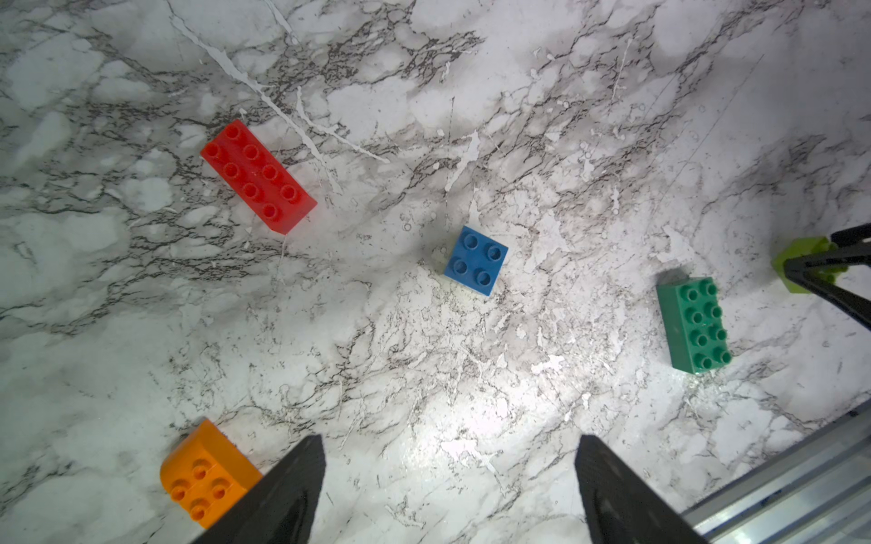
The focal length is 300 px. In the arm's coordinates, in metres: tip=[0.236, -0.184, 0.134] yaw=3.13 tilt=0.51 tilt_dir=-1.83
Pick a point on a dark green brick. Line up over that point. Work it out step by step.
Dark green brick: at (687, 299)
Going straight down, the gripper lands at: (422, 358)
Error right in the image ≈ 0.187 m
Error up in the image ≈ 0.038 m
Image right, in the arm's axes = (cos(yaw), sin(yaw)) = (cos(3.13), sin(3.13)) = (-1.000, 0.012)
Image up, in the arm's axes = (-sin(yaw), cos(yaw)) = (-0.012, -1.000)
Move = error right × image right + error up × image up = 0.187 × (-1.000, 0.012) + 0.038 × (-0.012, -1.000) = (-0.187, -0.036) m
Goal = tip + move = (0.236, -0.184) + (-0.187, -0.036) = (0.049, -0.220) m
Distance to move = √((-0.187)² + (-0.036)²) = 0.190 m
Lined up before the move (within 0.02 m)? 0.190 ≥ 0.02, so no
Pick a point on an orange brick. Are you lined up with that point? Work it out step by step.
Orange brick: at (207, 473)
Going straight down, the gripper lands at: (422, 358)
Error right in the image ≈ -0.130 m
Error up in the image ≈ -0.056 m
Image right, in the arm's axes = (cos(yaw), sin(yaw)) = (cos(3.13), sin(3.13)) = (-1.000, 0.012)
Image up, in the arm's axes = (-sin(yaw), cos(yaw)) = (-0.012, -1.000)
Move = error right × image right + error up × image up = -0.130 × (-1.000, 0.012) + (-0.056) × (-0.012, -1.000) = (0.131, 0.054) m
Goal = tip + move = (0.236, -0.184) + (0.131, 0.054) = (0.367, -0.130) m
Distance to move = √(0.131² + 0.054²) = 0.142 m
Lined up (within 0.02 m)? 0.142 ≥ 0.02, so no
